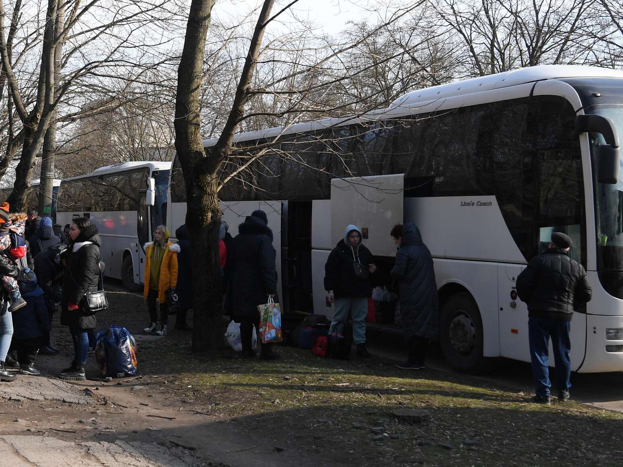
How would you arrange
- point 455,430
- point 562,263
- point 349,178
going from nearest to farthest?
point 455,430 → point 562,263 → point 349,178

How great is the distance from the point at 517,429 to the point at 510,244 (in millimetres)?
2846

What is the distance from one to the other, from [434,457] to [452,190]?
4664 mm

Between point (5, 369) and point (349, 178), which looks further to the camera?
point (349, 178)

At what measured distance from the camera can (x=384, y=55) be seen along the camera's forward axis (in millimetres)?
8462

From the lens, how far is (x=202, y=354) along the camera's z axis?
30.9ft

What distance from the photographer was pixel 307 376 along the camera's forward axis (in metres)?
8.20

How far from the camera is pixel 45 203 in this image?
649 inches

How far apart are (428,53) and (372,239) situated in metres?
3.40

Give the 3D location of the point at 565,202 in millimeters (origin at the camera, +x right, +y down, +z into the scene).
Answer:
(2657, -328, 7909)

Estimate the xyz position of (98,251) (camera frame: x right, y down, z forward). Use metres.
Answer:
(-2.31, 0.20, 8.36)

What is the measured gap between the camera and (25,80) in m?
16.9

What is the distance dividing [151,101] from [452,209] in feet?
24.1

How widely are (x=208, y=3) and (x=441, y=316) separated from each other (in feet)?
15.7

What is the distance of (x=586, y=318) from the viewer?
760 centimetres

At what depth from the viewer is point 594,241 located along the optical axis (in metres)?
7.54

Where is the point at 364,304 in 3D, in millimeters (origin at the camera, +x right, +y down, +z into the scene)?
(682, 913, 9788)

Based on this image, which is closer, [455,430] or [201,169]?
[455,430]

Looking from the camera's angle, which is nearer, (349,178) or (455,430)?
(455,430)

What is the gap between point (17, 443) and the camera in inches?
216

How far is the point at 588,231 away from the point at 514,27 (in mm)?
15715

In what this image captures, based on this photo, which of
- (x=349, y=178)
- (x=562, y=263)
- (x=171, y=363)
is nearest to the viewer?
(x=562, y=263)

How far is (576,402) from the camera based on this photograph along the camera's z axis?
7449 mm
